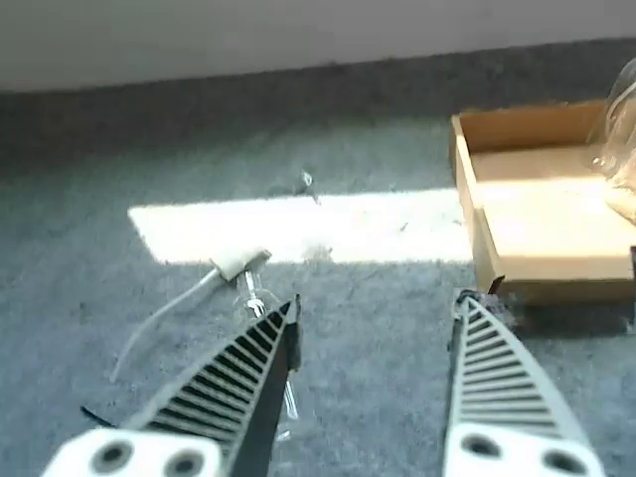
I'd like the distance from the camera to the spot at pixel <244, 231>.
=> around 368 millimetres
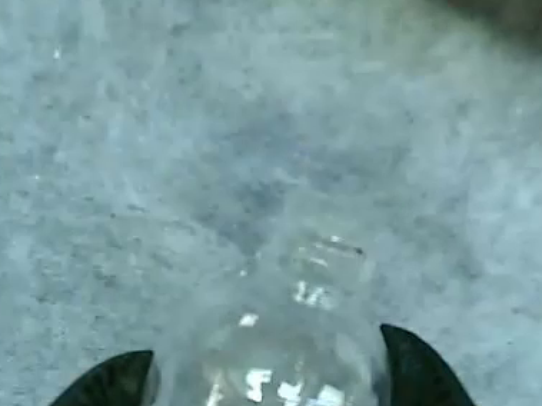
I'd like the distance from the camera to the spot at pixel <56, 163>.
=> around 130 millimetres
